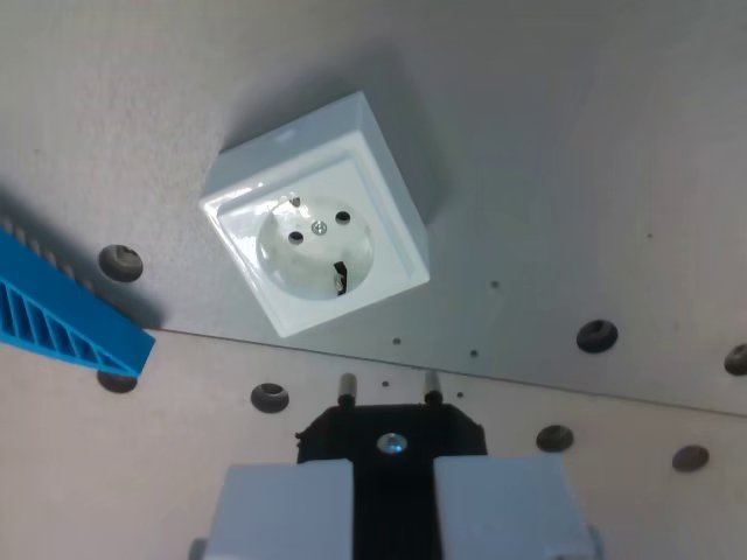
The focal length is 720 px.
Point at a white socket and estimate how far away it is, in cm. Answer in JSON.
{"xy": [307, 198], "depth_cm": 24.9}
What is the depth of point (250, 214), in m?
0.24
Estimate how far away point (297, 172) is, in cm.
23.3
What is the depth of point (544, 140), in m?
0.28
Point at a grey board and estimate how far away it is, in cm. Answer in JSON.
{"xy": [566, 137], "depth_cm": 27.7}
